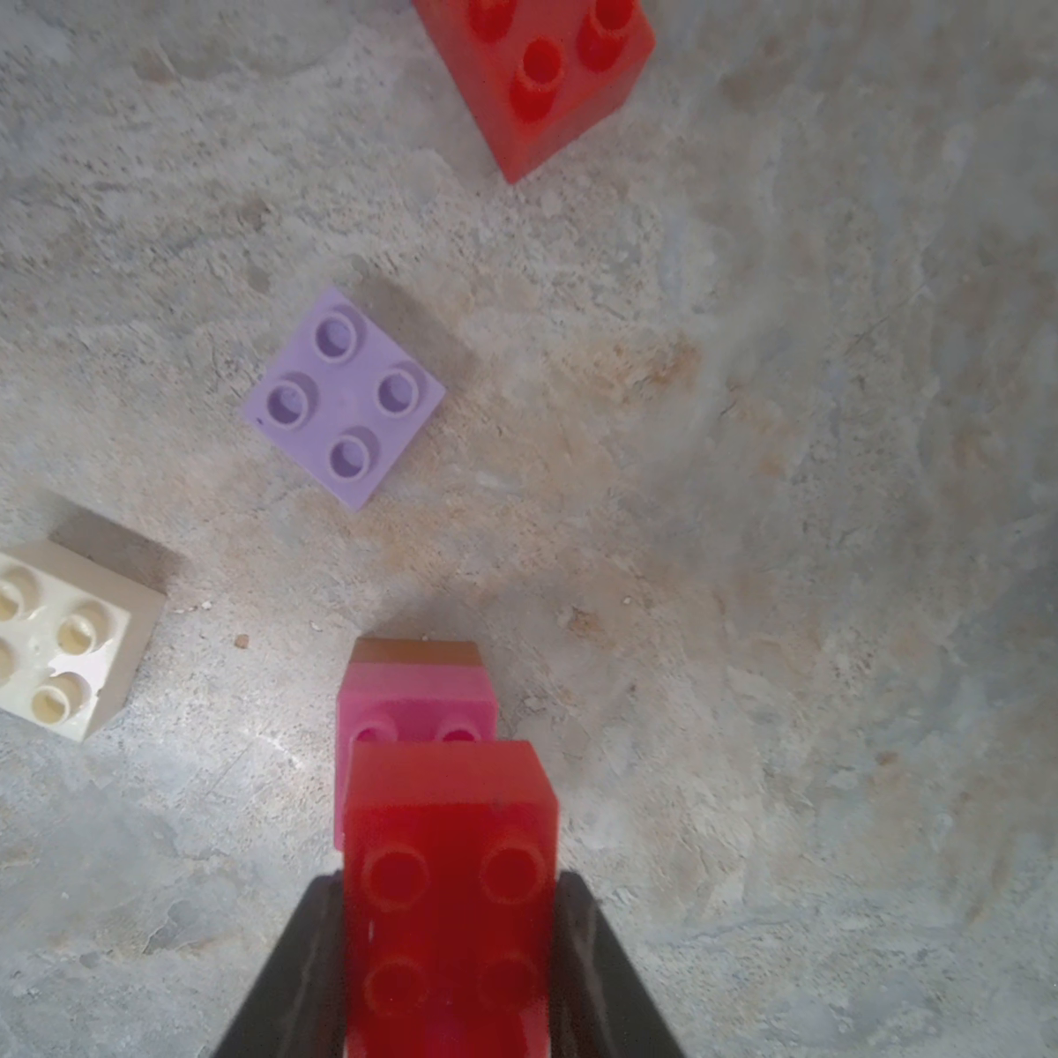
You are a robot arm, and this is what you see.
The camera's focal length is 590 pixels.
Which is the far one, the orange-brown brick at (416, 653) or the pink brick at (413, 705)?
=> orange-brown brick
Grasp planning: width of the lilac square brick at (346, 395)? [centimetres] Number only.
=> 3.2
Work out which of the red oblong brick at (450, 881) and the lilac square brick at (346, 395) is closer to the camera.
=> red oblong brick
